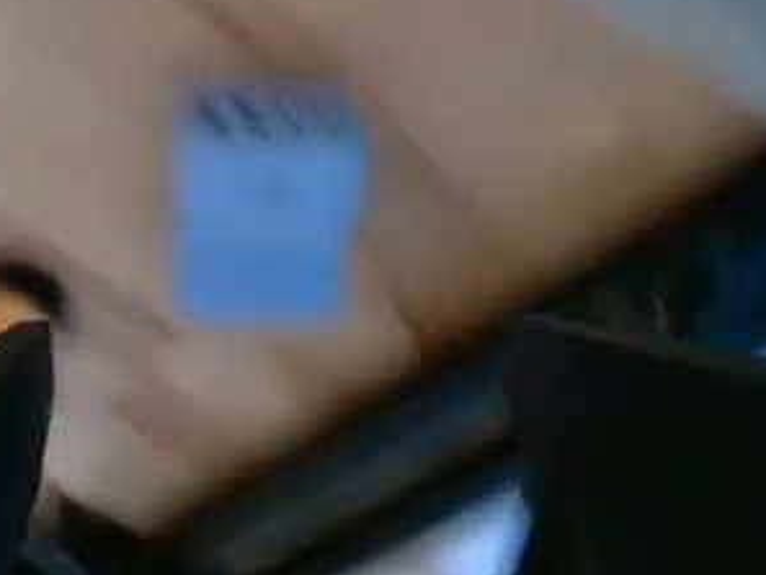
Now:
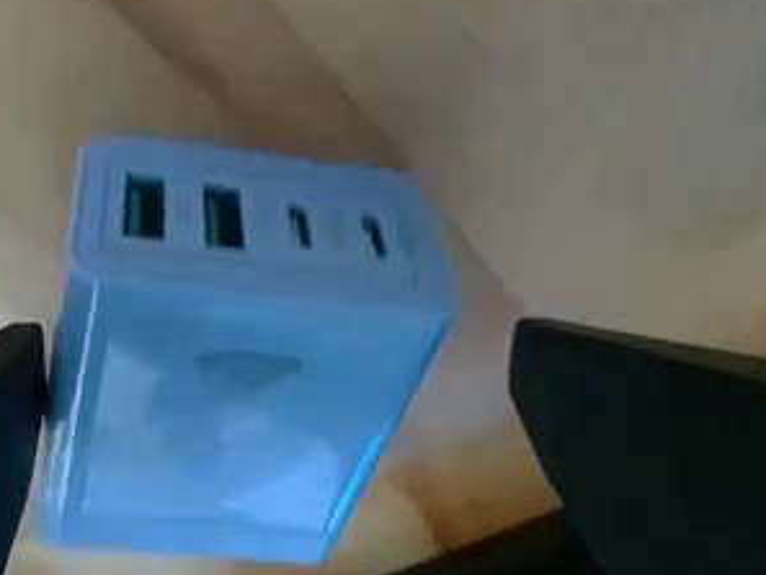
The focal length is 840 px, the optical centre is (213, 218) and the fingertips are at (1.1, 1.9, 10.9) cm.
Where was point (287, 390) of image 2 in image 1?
[283, 204]
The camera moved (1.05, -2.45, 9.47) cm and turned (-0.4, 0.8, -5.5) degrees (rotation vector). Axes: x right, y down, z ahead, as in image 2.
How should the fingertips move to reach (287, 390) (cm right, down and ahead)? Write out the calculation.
Match in image 1: (283, 204)
Lens distortion: small
Without the rotation = (283, 204) rotated by (0.4, -0.8, 5.5) degrees = (273, 204)
Disparity in y = 204 - 390 = -186 px
Pixels from centre = 204 - 218 = -14 px
Depth = (focal length * move down - pixels from centre * move ahead) / disparity = (840 * (-2.45) - (-14) * 9.47) / (-186) = (-2058 - (-132.58)) / (-186) = -1925.42 / (-186) = 10.4 cm
Right of the camera = (x - centre x) * depth / focal length = (287 - 213) * 10.4 / 840 = 0.9 cm
Down from the camera = (y - centre y) * depth / focal length = (390 - 218) * 10.4 / 840 = 2.1 cm
Offset = (right, down, depth) - fingertips = (0.9, 2.1, 10.4) - (1.1, 1.9, 10.9) = (-0.2, 0.2, -0.5) cm
Is that point where the fingertips would close? yes
